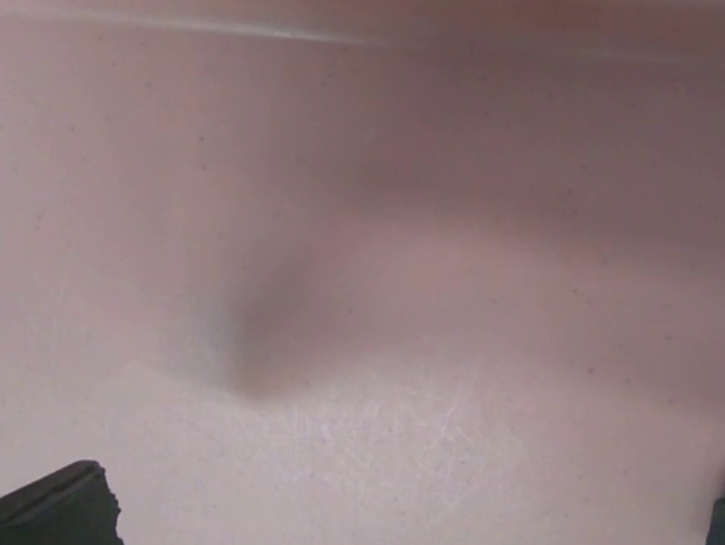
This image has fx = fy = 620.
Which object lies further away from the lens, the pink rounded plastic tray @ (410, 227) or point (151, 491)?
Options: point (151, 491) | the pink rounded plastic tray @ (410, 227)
point (151, 491)
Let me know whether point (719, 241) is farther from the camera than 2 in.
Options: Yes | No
Yes
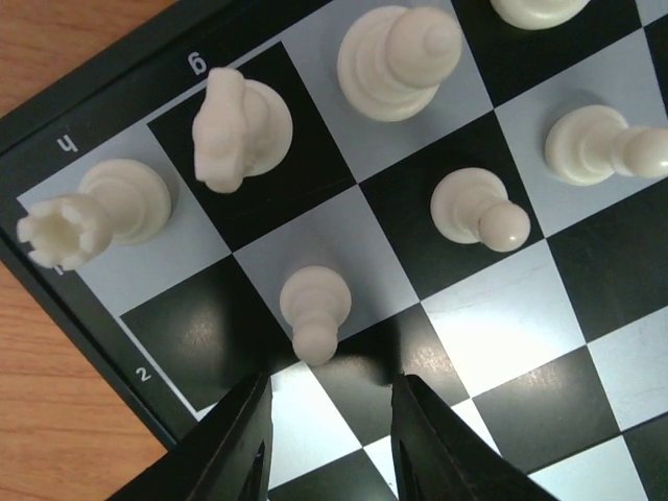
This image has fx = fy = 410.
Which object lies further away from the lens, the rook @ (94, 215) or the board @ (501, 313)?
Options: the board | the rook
the board
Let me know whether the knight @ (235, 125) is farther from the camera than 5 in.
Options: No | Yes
No
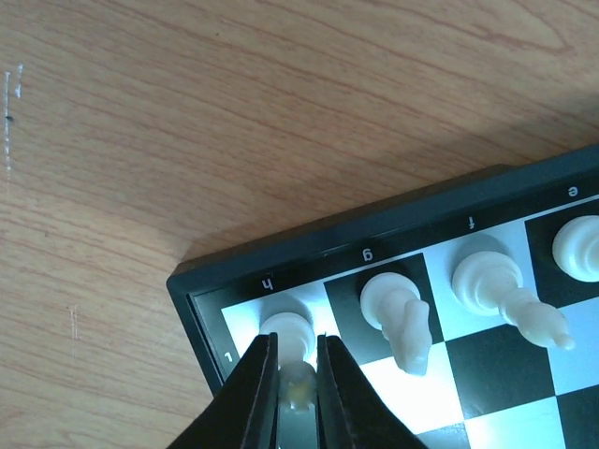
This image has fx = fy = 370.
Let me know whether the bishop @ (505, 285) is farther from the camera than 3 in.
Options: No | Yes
Yes
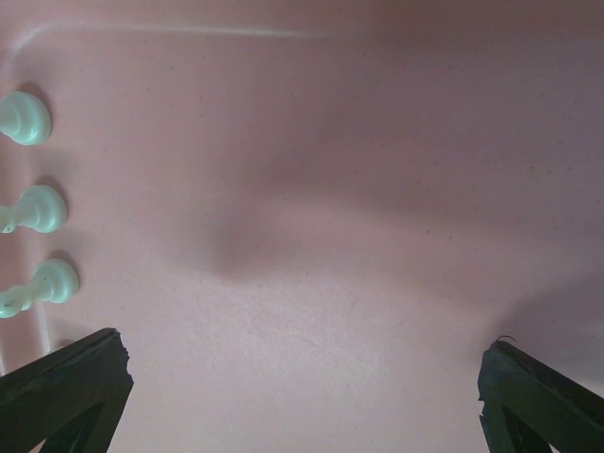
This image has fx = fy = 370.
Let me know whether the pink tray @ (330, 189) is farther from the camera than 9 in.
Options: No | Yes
No
